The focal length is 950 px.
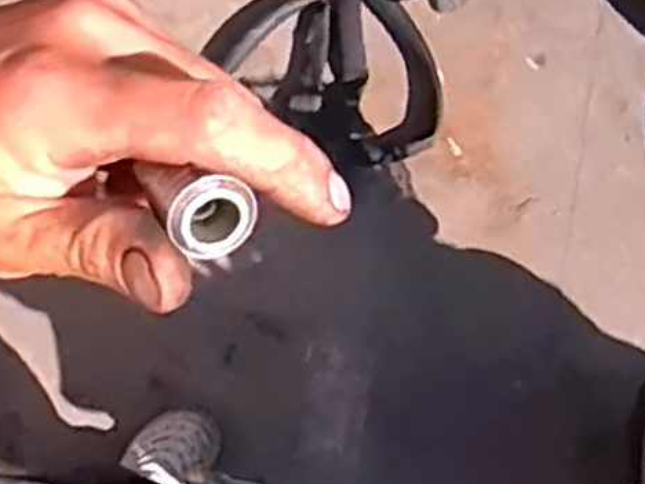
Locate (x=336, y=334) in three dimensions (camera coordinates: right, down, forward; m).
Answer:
(0.024, 0.151, 1.556)

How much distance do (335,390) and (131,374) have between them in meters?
0.337

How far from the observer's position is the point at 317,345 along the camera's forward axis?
155.0 centimetres

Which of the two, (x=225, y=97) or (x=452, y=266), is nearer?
(x=225, y=97)

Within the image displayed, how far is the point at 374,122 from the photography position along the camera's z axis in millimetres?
1609

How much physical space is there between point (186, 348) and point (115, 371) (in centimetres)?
12.0

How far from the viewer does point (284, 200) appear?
24.9 centimetres

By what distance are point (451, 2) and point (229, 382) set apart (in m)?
0.696

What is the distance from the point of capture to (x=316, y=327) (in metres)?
1.560

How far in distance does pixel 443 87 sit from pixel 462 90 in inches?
1.32

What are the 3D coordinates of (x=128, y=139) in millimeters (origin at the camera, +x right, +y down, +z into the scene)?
(-49, -26, 237)

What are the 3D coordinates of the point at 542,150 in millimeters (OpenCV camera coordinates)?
(377, -156, 1609)

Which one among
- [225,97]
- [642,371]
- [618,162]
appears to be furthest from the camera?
[618,162]

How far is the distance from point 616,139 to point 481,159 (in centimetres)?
23.2

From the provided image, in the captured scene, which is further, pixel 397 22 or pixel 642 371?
pixel 397 22

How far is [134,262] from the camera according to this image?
9.35 inches

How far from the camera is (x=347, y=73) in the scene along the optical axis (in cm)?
161.1

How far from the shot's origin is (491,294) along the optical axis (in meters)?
1.569

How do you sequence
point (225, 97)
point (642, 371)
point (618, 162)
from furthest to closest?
point (618, 162), point (642, 371), point (225, 97)

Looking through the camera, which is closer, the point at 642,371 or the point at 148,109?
the point at 148,109

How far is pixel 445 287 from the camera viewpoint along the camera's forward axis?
1577mm

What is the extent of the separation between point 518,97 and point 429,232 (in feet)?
0.926

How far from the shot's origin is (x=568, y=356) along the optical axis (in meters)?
1.503
